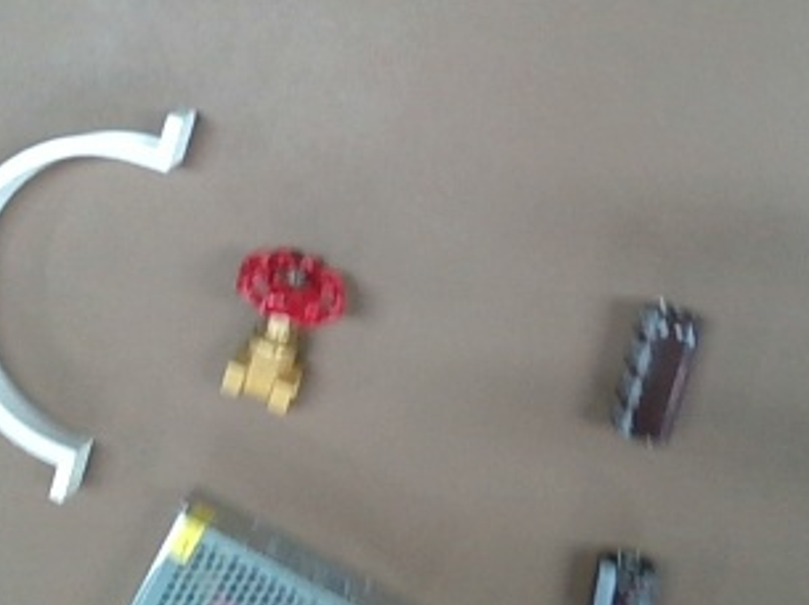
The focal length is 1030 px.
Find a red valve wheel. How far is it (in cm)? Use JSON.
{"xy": [285, 282], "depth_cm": 47.2}
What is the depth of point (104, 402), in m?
0.522
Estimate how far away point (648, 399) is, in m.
0.481
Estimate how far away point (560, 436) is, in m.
0.509
